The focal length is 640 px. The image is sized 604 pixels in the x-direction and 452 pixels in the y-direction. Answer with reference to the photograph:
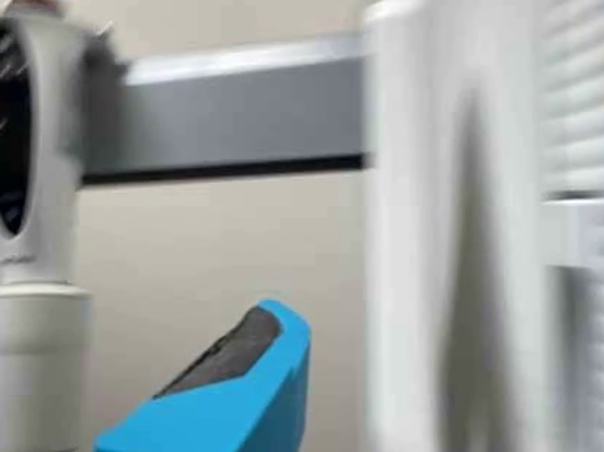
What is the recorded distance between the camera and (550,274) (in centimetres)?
19.2

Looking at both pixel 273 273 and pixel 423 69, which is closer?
pixel 423 69

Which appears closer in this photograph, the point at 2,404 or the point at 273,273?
the point at 2,404

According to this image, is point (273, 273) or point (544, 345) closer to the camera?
point (544, 345)

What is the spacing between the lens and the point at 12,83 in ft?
0.768

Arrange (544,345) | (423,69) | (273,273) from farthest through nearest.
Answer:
(273,273) > (423,69) > (544,345)

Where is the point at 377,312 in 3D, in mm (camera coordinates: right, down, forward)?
(25, 29, 213)

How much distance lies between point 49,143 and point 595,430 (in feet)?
0.654

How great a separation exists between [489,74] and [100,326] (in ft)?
2.522

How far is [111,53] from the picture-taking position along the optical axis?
0.265m

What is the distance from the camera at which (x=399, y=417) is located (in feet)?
0.664

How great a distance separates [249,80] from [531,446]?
16.4cm

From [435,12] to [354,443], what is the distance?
632mm

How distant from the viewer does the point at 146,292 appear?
87.9 cm

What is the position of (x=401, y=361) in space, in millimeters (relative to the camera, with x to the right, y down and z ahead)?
(32, 44, 206)

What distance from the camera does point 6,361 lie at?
22.0 cm

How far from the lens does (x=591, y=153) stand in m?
0.167

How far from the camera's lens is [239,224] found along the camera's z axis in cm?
85.4

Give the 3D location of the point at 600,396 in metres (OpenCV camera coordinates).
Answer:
(0.076, 0.044, 0.166)

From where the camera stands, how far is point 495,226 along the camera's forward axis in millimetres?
230

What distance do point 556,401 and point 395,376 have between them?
4.7 centimetres

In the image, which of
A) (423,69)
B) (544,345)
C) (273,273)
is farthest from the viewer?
(273,273)

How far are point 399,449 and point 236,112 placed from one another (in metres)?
0.137
